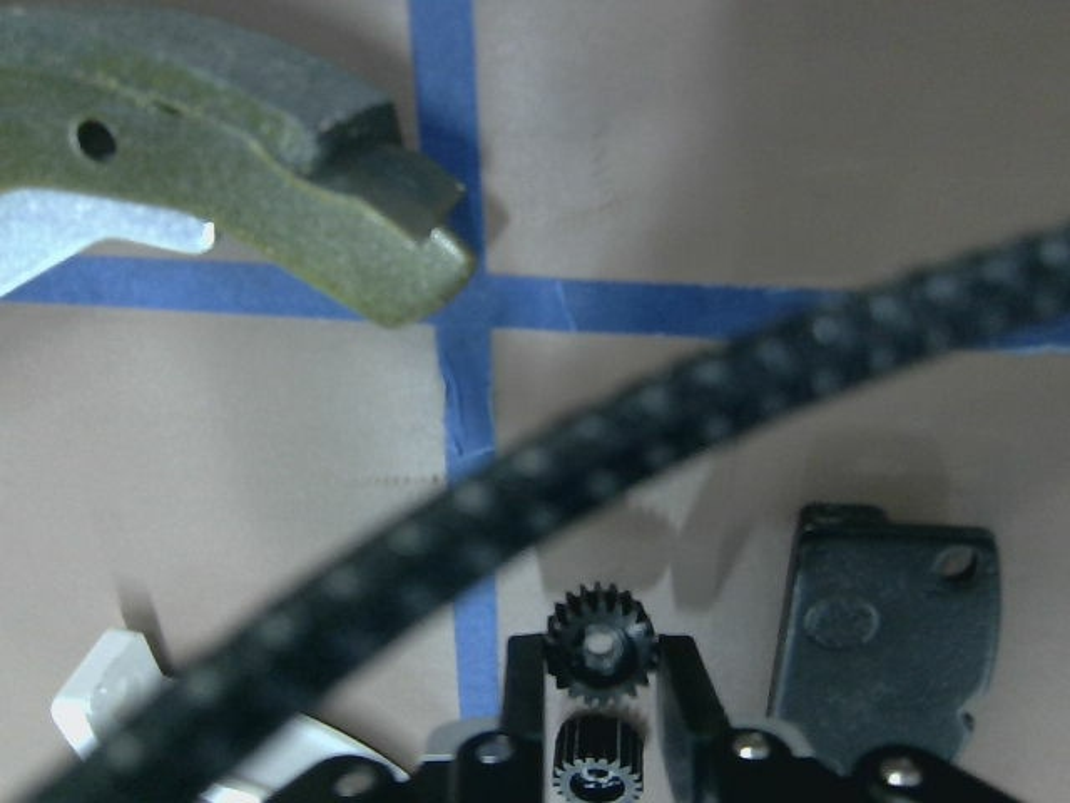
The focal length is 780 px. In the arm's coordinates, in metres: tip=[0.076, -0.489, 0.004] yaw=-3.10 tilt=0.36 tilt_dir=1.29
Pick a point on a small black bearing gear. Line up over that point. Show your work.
Small black bearing gear: at (601, 633)
Going straight down, the gripper lands at: (599, 682)
Gap right in the picture ≈ 0.001 m
Gap up in the picture ≈ 0.016 m
Picture right, in the arm's axes = (cos(yaw), sin(yaw)) = (cos(-3.10), sin(-3.10)) = (-0.999, -0.042)
Picture up, in the arm's axes = (-sin(yaw), cos(yaw)) = (0.042, -0.999)
Move = gap right × picture right + gap up × picture up = 0.001 × (-0.999, -0.042) + 0.016 × (0.042, -0.999) = (0.000, -0.016) m
New position = tip + move = (0.076, -0.489) + (0.000, -0.016) = (0.076, -0.505) m
Length of the move = √(0.000² + (-0.016)²) = 0.016 m
Lined up already (within 0.02 m)? 0.016 < 0.02, so yes
